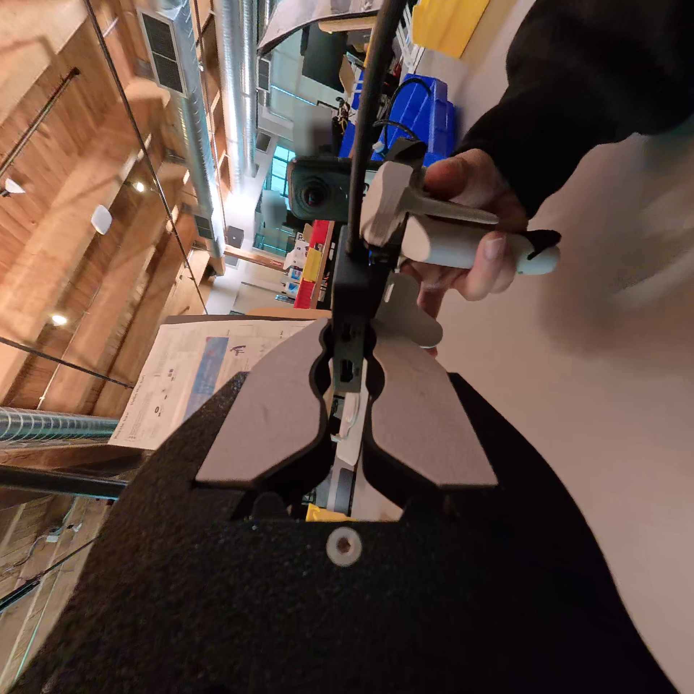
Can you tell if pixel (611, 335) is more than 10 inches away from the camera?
no
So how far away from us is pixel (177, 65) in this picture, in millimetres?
About 3033 millimetres.
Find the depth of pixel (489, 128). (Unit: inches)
Estimated at 7.7 inches.
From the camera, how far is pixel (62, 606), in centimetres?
Around 467.1 centimetres.
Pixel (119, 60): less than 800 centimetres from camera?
yes
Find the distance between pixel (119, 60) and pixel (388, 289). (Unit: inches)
207.6 inches or so.
